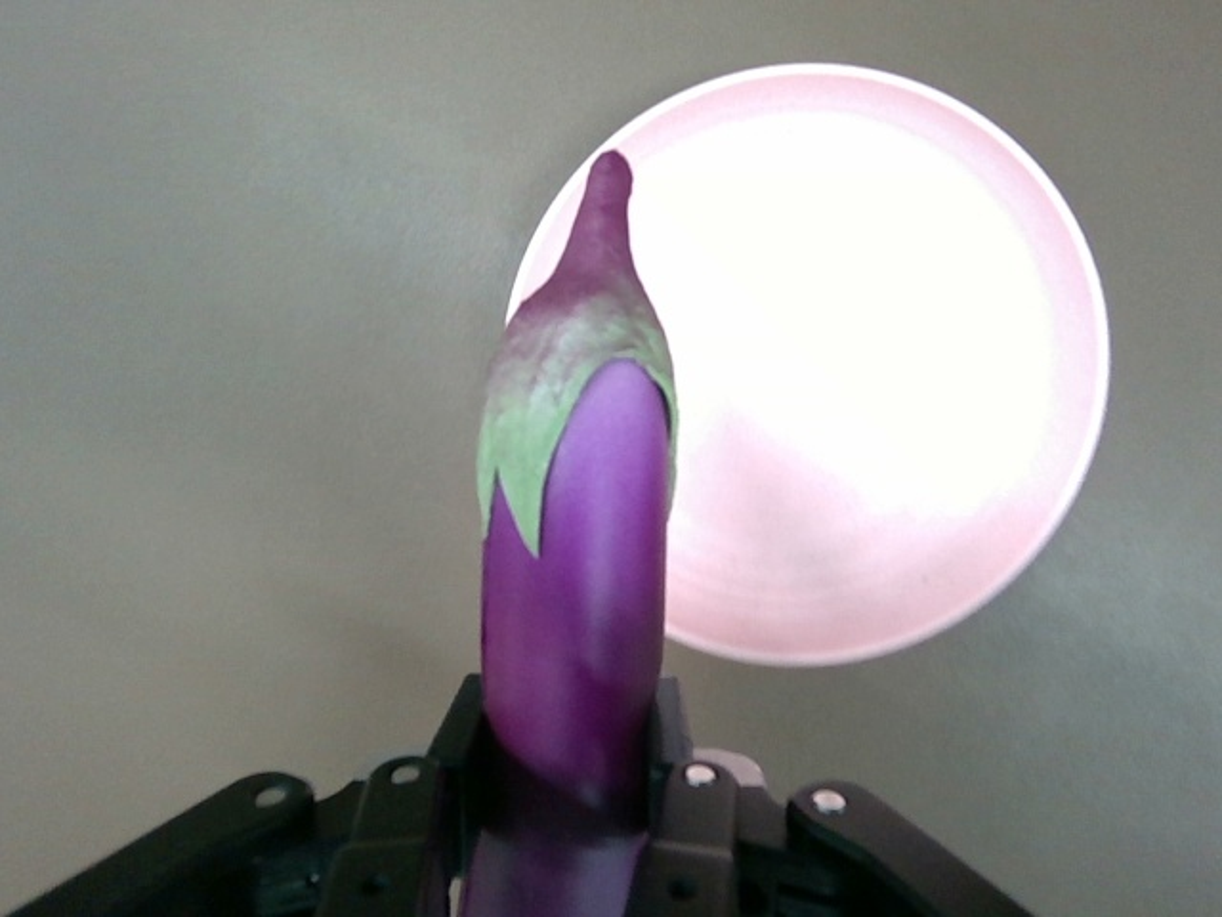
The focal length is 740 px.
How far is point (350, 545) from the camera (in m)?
0.29
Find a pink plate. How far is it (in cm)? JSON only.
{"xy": [867, 272], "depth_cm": 25.8}
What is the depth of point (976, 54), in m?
0.26
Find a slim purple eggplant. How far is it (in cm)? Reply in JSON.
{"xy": [579, 415], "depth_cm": 12.4}
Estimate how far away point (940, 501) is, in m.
0.26
